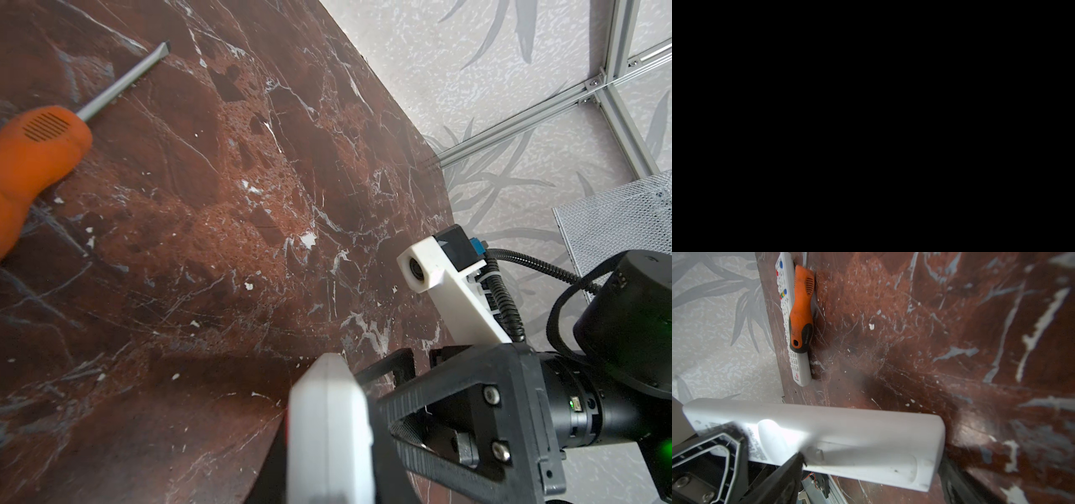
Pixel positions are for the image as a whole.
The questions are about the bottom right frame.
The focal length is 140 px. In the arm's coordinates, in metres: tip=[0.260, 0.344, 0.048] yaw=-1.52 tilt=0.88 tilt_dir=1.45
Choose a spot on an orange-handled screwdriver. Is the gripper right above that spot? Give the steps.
Orange-handled screwdriver: pixel (800, 311)
Going straight down, the gripper lands at: (866, 460)
Gap right in the image ~ -0.146 m
Gap up in the image ~ 0.096 m
Image right, in the arm's axes = (cos(yaw), sin(yaw)) = (cos(-1.52), sin(-1.52)) = (0.051, -0.999)
Image up, in the arm's axes = (-sin(yaw), cos(yaw)) = (0.999, 0.051)
Move = gap right * image right + gap up * image up = -0.146 * (0.051, -0.999) + 0.096 * (0.999, 0.051) = (0.088, 0.151) m
Target = tip + move = (0.260, 0.344) + (0.088, 0.151) = (0.348, 0.495) m
Length of the move = sqrt(0.088**2 + 0.151**2) = 0.175 m
Lined up (within 0.02 m)? 0.175 >= 0.02, so no
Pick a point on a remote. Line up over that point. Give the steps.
Remote: pixel (846, 439)
Going straight down, the gripper lands at: (866, 460)
Gap right in the image ~ -0.003 m
Gap up in the image ~ 0.020 m
Image right, in the arm's axes = (cos(yaw), sin(yaw)) = (cos(-1.52), sin(-1.52)) = (0.051, -0.999)
Image up, in the arm's axes = (-sin(yaw), cos(yaw)) = (0.999, 0.051)
Move = gap right * image right + gap up * image up = -0.003 * (0.051, -0.999) + 0.020 * (0.999, 0.051) = (0.020, 0.004) m
Target = tip + move = (0.260, 0.344) + (0.020, 0.004) = (0.280, 0.348) m
Length of the move = sqrt(0.020**2 + 0.004**2) = 0.02040 m
Lined up to begin with (within 0.02 m)? 0.02040 >= 0.02, so no
